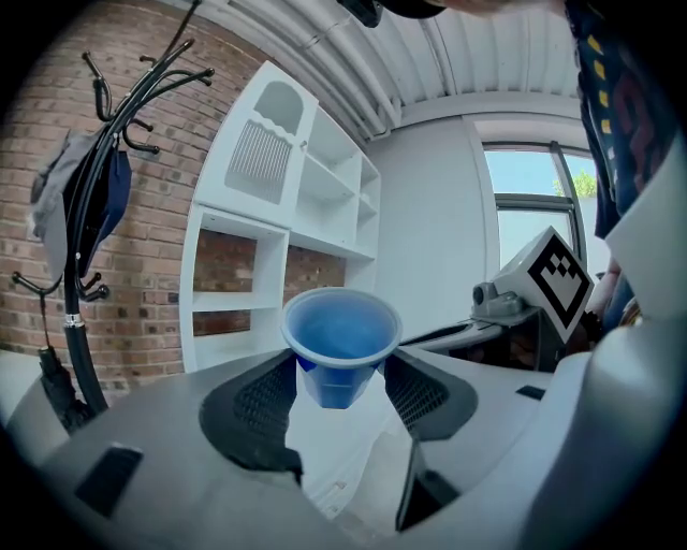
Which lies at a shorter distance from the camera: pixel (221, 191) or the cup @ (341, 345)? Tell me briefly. the cup @ (341, 345)
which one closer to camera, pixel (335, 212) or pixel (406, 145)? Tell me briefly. Pretty sure it's pixel (335, 212).
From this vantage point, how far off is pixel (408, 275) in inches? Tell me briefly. It's about 46.9in away.
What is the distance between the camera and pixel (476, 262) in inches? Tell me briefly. Depth: 37.2in.
